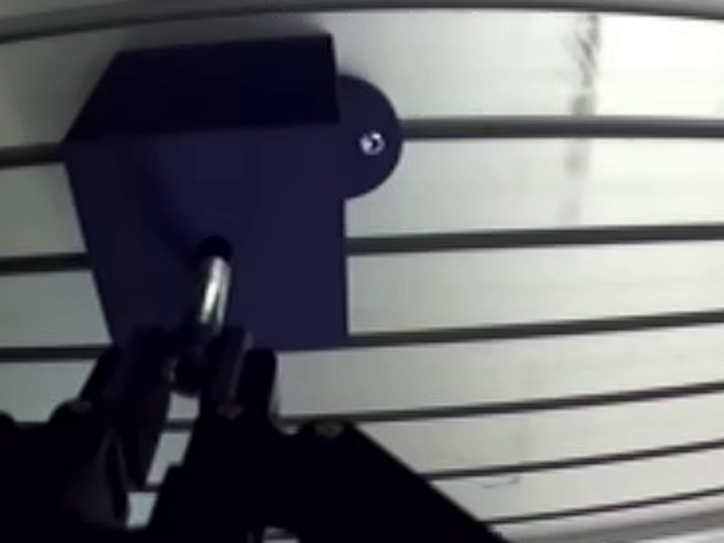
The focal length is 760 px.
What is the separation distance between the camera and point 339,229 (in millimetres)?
207

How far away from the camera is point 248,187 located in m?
0.197

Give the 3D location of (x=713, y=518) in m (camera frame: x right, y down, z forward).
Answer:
(0.235, 0.162, 0.443)

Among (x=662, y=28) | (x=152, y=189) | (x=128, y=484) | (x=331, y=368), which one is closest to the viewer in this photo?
(x=128, y=484)

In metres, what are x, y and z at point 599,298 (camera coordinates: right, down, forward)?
(0.105, 0.012, 0.323)

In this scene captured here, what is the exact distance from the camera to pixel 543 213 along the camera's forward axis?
293mm

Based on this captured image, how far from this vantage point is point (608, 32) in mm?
248

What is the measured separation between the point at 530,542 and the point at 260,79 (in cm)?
34.4

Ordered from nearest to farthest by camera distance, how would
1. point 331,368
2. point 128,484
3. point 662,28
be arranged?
point 128,484
point 662,28
point 331,368

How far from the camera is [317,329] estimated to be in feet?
0.746

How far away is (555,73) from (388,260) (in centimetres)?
10.0

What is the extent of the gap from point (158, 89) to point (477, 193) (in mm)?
129

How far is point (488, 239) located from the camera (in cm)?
30.5

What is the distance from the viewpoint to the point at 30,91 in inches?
9.66

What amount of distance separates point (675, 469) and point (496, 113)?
26.3 centimetres

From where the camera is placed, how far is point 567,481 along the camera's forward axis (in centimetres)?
40.3

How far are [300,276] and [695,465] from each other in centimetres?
31.1

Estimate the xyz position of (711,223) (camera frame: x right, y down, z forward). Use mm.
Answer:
(153, -21, 304)

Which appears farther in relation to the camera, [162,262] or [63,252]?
[63,252]

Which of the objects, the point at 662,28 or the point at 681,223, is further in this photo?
the point at 681,223

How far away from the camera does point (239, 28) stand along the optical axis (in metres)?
0.241

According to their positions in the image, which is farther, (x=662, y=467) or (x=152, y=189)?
(x=662, y=467)

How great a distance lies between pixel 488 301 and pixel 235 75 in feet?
0.508
